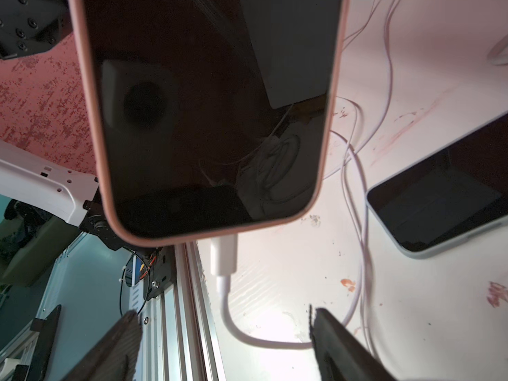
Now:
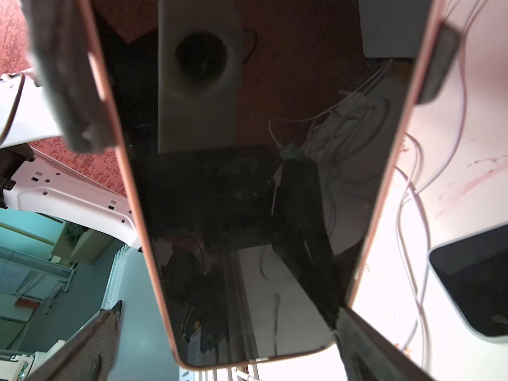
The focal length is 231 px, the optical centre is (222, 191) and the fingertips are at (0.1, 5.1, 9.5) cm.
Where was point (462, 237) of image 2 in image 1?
[393, 175]
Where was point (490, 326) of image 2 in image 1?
[417, 244]
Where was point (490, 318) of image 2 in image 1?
[416, 238]
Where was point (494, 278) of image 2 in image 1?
[417, 203]
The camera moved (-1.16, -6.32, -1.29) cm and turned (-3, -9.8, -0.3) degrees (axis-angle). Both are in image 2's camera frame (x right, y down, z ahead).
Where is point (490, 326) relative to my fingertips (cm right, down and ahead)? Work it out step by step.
Match in image 1: (417, 244)
Lens distortion: small
Corrected for the turn = (417, 244) rotated by (3, 9.8, 0.3) degrees = (493, 241)
Parallax in y = 241 - 326 = -85 px
Pixels from centre = 241 - 191 = 50 px
Depth = (focal length * move down - pixels from centre * move ahead) / parallax = (231 * (-6.32) - 50 * (-1.29)) / (-85) = (-1459.92 - (-64.5)) / (-85) = -1395.42 / (-85) = 16.4 cm
Right of the camera ≈ 19.1 cm
Down from the camera ≈ 9.0 cm
From the fingertips = (right, down, depth) - fingertips = (19.1, 9.0, 16.4) - (0.1, 5.1, 9.5) = (19.0, 3.9, 6.9) cm
If I closed now, would that point be between the fingertips? no
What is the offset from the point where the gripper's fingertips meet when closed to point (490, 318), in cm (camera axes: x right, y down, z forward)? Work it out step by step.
Match in image 1: (416, 238)
Lens distortion: small
Corrected for the turn = (416, 238) rotated by (3, 9.8, 0.3) degrees = (493, 234)
Parallax in y = 234 - 318 = -84 px
Pixels from centre = 234 - 191 = 43 px
Depth = (focal length * move down - pixels from centre * move ahead) / parallax = (231 * (-6.32) - 43 * (-1.29)) / (-84) = (-1459.92 - (-55.47)) / (-84) = -1404.45 / (-84) = 16.7 cm
Right of the camera ≈ 19.4 cm
Down from the camera ≈ 8.6 cm
From the fingertips = (right, down, depth) - fingertips = (19.4, 8.6, 16.7) - (0.1, 5.1, 9.5) = (19.3, 3.5, 7.2) cm
If I closed now, would that point be between the fingertips? no
